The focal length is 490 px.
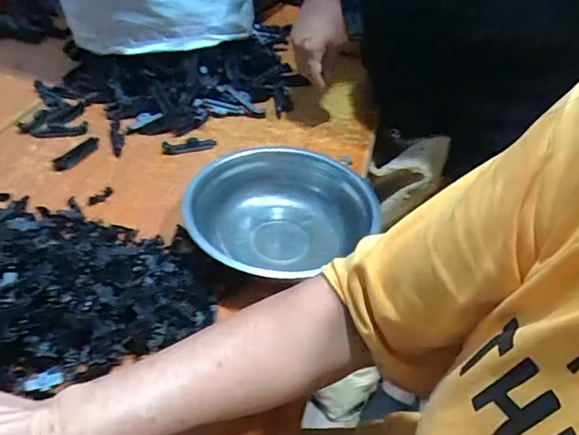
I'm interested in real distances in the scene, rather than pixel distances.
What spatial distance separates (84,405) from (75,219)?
293 millimetres

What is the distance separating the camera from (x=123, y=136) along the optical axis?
2.241ft

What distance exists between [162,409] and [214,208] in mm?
283

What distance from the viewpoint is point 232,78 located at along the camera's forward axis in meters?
0.78

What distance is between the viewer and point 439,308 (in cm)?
29.4

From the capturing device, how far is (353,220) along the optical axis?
1.858 feet

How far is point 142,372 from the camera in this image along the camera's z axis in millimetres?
322

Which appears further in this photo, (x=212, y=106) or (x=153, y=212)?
(x=212, y=106)

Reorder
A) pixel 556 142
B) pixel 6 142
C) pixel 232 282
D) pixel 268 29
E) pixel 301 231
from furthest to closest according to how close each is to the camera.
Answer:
pixel 268 29
pixel 6 142
pixel 301 231
pixel 232 282
pixel 556 142

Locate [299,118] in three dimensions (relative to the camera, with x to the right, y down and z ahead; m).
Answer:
(0.017, -0.157, 0.768)

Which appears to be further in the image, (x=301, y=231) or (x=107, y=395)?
(x=301, y=231)

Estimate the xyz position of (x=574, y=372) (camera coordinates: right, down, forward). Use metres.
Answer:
(0.126, 0.069, 0.219)

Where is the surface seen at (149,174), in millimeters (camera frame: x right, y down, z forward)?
(-186, -57, 644)

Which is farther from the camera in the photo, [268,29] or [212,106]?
[268,29]

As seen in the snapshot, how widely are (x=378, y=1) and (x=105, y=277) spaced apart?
56.2 cm

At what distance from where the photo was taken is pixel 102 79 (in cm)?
75.5

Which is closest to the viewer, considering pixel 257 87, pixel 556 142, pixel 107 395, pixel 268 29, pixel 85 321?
pixel 556 142

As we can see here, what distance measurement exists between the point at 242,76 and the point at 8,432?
62.8 cm

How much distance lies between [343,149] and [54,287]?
45.1cm

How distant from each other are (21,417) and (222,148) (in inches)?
18.27

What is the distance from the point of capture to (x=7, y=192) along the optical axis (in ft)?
1.91

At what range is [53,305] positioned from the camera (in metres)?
0.41

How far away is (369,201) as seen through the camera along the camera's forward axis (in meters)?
0.56
